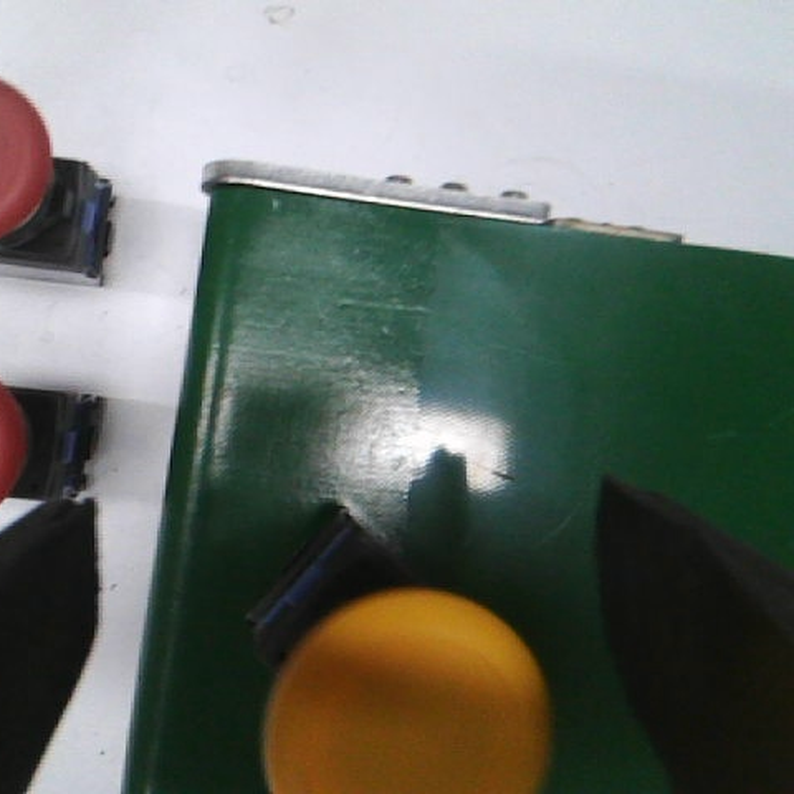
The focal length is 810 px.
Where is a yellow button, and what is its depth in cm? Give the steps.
Position in the image: (414, 693)
Edges: (273, 691), (546, 691)
Span in pixels = 546 - 273 = 273 px
Physical span ≈ 4.4 cm
Depth = focal length · physical span / span in pixels = 810 · 4.4 / 273 = 13.1 cm
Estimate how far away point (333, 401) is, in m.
0.18
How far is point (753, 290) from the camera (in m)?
0.19
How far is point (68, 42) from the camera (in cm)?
25.5
